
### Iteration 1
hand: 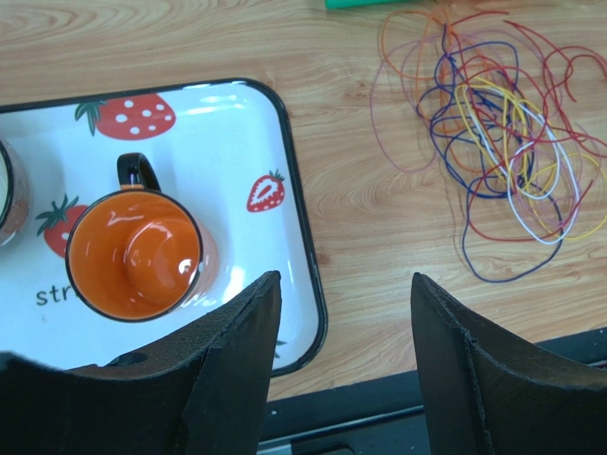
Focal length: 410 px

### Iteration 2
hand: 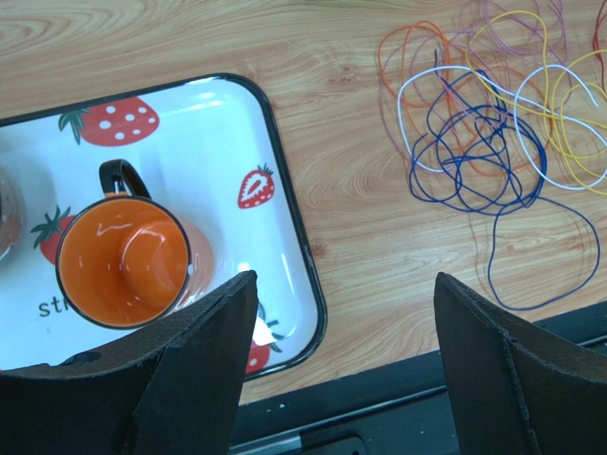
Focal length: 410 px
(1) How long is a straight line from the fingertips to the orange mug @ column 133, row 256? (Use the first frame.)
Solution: 26.4 centimetres.

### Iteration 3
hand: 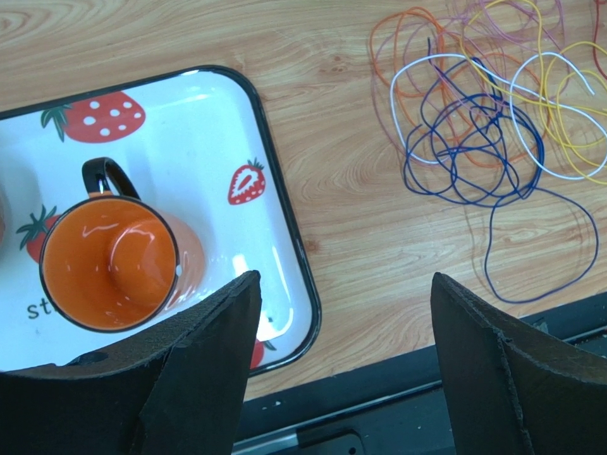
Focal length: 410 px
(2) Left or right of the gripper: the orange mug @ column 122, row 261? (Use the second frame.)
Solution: Left.

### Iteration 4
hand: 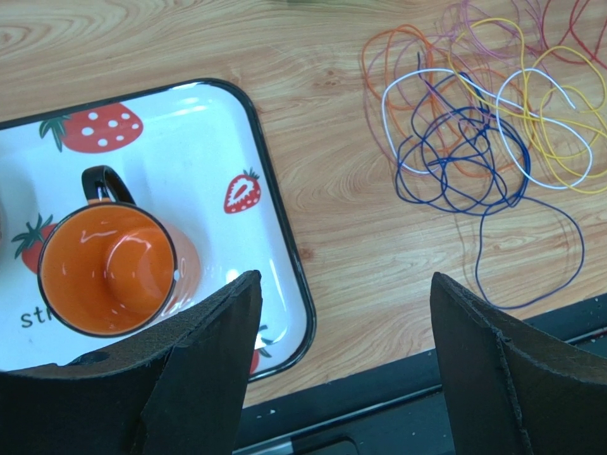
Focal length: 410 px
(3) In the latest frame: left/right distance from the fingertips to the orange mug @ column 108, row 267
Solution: 19.8 centimetres left.

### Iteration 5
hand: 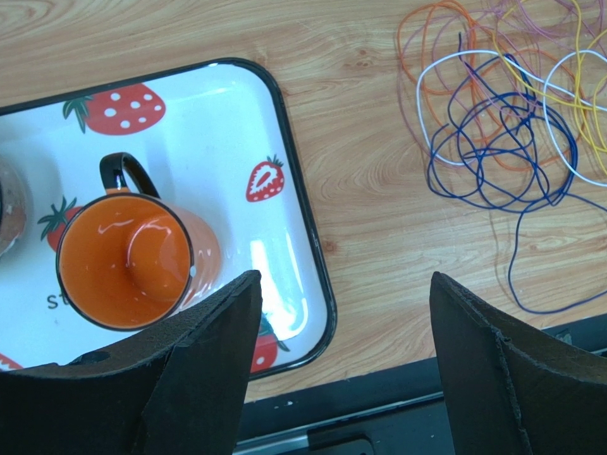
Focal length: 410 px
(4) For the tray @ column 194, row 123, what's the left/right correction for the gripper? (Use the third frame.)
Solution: 13.6 centimetres left.
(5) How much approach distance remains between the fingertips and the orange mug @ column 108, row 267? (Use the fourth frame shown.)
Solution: 11.0 centimetres.
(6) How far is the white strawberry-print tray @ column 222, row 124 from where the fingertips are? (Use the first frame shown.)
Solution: 27.9 centimetres.
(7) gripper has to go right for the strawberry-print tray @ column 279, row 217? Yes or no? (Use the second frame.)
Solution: No.
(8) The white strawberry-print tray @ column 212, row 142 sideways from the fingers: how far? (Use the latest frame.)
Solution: 11.7 centimetres left.
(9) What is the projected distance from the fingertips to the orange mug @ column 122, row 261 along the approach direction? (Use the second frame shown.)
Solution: 11.7 centimetres.
